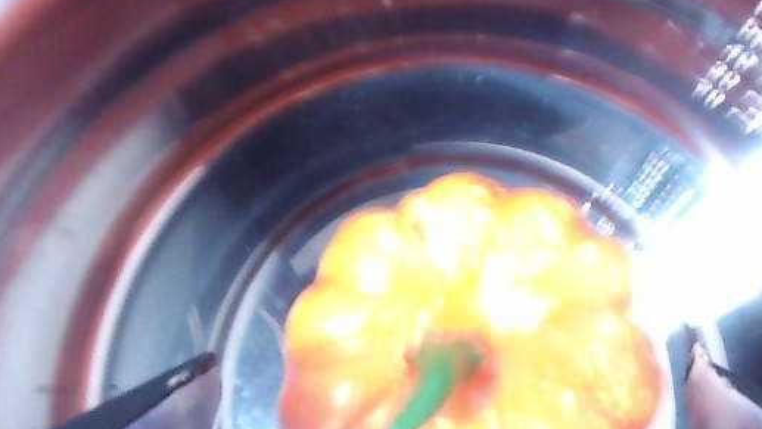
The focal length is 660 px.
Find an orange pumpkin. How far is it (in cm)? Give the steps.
Pixel: (470, 384)
Opposite edges: (284, 348), (658, 390)
Size in pixels = √((658 − 284)² + (390 − 348)²) = 376 px
Actual size ≈ 6.9 cm
Depth = focal length × actual size ÷ size in pixels = 660 × 6.9 ÷ 376 = 12.1 cm
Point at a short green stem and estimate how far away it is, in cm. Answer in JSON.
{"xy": [445, 363], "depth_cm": 10.9}
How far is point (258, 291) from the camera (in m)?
0.193
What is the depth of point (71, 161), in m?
0.154
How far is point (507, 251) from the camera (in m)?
0.120
